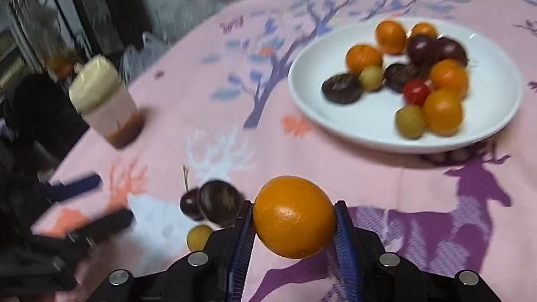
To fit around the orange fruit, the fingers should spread 0.035 metres.
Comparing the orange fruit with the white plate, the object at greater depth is the white plate.
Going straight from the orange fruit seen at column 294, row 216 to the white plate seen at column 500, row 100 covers 0.238 metres.
